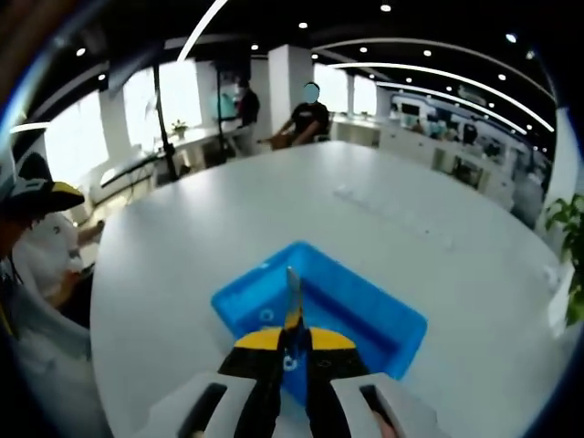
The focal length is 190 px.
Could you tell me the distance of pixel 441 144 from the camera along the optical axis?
5.400ft

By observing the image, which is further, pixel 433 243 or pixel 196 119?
pixel 196 119

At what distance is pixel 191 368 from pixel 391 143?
263.2cm

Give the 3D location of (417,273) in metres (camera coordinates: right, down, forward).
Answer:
(0.182, 0.059, 0.241)

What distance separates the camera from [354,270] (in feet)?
0.833

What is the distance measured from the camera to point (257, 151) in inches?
85.07

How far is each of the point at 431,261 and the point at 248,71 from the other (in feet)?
6.198

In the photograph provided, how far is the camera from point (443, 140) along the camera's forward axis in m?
3.183

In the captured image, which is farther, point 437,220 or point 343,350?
point 437,220

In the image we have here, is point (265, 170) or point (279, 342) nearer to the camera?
point (279, 342)

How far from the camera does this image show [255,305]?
0.670ft

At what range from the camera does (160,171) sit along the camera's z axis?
1662mm

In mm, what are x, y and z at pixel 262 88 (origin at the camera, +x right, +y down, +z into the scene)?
(-683, -3067, 3229)

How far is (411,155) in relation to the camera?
1.872 m

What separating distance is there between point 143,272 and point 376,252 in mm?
380

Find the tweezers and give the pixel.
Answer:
(293, 289)

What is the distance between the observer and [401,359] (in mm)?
121

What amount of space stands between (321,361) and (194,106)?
14.147 ft
